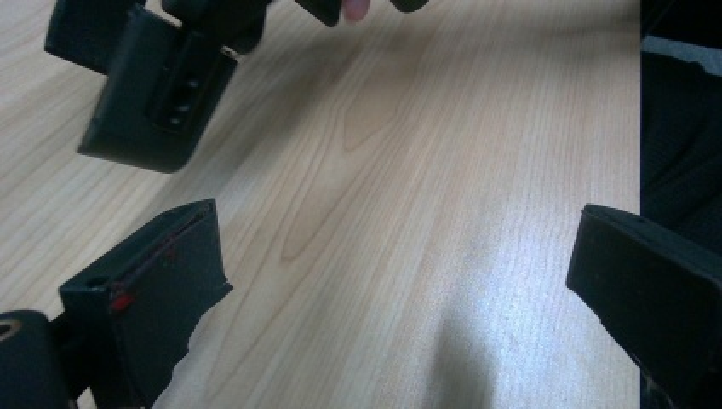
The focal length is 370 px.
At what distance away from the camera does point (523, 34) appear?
22.4 centimetres

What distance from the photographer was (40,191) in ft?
0.50

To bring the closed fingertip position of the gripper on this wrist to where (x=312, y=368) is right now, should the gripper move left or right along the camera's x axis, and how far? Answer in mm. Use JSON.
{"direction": "left", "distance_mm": 25}

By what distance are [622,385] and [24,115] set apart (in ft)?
0.89

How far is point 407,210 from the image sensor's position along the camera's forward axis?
0.15 meters

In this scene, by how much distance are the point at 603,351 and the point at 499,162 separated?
8.4 centimetres

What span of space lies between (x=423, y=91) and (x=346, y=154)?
0.06 metres

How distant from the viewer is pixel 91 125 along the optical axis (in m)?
0.09

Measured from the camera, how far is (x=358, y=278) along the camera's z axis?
137 millimetres

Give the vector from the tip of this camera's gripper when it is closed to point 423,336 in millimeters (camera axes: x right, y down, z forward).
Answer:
(12, 38, 13)

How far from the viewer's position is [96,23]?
0.465 ft

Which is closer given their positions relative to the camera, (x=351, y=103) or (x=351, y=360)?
(x=351, y=360)

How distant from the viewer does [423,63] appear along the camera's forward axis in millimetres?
205

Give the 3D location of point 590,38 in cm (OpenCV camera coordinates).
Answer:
(14.0, -10.2, 22.4)

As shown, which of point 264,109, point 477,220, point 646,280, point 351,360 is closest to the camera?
point 646,280

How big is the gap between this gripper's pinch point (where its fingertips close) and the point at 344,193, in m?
0.05

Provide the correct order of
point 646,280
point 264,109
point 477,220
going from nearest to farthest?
point 646,280 < point 477,220 < point 264,109

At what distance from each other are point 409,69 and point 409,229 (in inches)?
3.94

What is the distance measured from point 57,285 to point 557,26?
288 mm

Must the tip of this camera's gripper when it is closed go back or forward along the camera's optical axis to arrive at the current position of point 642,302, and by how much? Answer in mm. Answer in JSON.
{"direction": "back", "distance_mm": 42}

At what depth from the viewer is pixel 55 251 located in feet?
0.45

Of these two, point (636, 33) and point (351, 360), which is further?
point (636, 33)

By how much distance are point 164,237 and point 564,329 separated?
131mm

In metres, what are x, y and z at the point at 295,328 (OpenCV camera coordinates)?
(-0.023, 0.042, 0.127)

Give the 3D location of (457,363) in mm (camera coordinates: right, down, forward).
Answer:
(32, 53, 123)

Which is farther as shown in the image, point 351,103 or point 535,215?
point 351,103

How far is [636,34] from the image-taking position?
22.9 centimetres
